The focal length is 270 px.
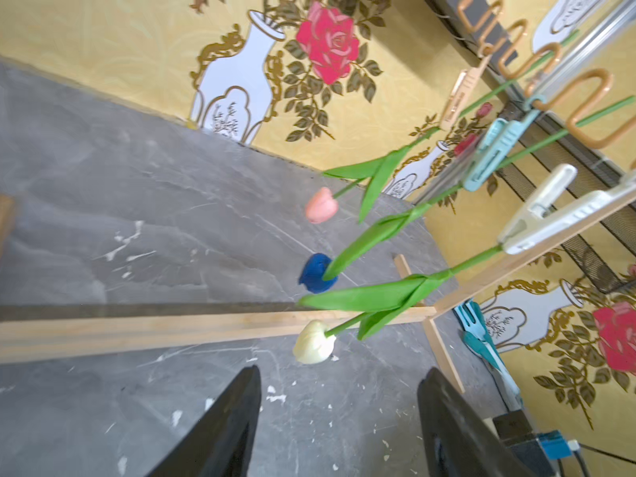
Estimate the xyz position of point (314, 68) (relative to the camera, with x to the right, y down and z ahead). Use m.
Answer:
(-0.004, -0.306, 0.504)

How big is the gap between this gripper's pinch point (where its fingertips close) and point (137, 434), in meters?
0.241

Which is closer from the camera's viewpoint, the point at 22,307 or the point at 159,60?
the point at 22,307

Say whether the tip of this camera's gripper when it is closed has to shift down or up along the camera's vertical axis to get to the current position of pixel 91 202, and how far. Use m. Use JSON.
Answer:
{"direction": "up", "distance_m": 0.088}

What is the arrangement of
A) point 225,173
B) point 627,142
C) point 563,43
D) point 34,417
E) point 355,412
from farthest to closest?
point 563,43
point 627,142
point 225,173
point 355,412
point 34,417

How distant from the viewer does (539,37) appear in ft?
1.847

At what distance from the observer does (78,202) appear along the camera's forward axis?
0.322 meters

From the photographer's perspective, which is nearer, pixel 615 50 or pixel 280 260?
pixel 280 260

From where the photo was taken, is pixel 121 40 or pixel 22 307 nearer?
pixel 22 307

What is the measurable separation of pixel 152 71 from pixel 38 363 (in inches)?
16.10

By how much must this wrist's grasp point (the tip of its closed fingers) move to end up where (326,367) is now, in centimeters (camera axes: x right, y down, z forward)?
(0.6, 11.7, 27.3)

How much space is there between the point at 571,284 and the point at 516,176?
28.8cm

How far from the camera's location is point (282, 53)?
0.472m

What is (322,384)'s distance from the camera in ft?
1.160

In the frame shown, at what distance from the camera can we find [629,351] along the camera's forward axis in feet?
1.661

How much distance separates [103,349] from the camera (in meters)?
0.251

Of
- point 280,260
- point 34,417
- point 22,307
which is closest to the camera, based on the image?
point 34,417

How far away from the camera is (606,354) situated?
531mm

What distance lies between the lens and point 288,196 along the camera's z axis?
1.766ft

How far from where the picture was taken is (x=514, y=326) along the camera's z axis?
0.669 metres

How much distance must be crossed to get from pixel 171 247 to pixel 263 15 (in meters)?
0.365

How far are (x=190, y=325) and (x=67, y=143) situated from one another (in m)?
0.285

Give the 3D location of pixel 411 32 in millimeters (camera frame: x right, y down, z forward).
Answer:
(182, -374, 494)

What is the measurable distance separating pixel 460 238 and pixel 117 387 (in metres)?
0.850

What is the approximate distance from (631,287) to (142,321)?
2.769ft

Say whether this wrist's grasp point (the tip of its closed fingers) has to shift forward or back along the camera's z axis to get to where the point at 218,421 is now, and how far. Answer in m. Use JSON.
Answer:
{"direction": "back", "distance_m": 0.024}

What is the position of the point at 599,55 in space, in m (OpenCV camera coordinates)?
(0.684, -0.416, 0.587)
